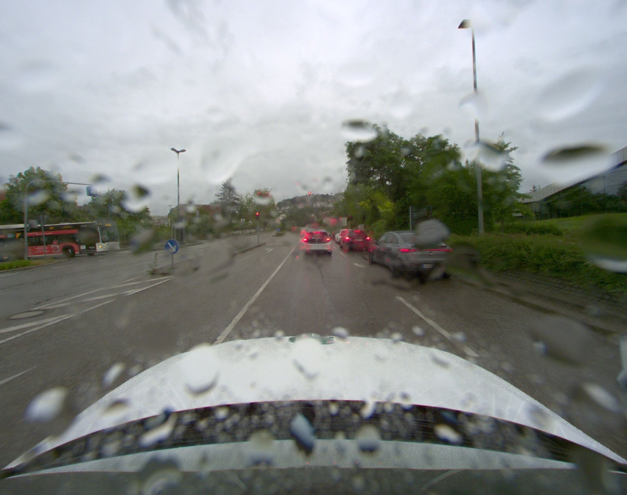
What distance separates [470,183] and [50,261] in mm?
24500

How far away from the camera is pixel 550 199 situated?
192 feet

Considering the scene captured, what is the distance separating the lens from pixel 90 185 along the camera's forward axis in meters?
25.0

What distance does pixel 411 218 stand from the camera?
1798 centimetres

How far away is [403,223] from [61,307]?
20.4 metres

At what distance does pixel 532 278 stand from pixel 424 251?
2.65 m

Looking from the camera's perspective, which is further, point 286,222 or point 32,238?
point 286,222

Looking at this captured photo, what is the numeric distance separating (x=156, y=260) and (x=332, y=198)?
112 ft

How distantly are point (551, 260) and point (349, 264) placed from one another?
6.72 metres

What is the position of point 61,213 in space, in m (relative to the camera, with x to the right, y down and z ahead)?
(-34.95, -4.69, 37.66)

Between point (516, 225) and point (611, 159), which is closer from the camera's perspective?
point (516, 225)

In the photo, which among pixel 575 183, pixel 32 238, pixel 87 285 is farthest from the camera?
pixel 575 183

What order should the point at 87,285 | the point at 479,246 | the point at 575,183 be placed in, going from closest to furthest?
the point at 87,285, the point at 479,246, the point at 575,183

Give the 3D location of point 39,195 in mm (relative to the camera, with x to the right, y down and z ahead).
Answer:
(-36073, -6740, 35528)

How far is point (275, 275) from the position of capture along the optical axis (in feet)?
31.4

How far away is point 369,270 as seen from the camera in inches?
407

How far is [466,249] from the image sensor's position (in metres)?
10.9

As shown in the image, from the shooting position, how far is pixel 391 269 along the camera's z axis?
9.08 m

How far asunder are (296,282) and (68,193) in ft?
159

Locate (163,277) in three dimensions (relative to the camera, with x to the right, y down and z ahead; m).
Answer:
(-5.58, 1.08, 10.34)

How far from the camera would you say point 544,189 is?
187 ft

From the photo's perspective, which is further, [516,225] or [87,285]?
[516,225]

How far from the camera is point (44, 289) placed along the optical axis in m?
7.79
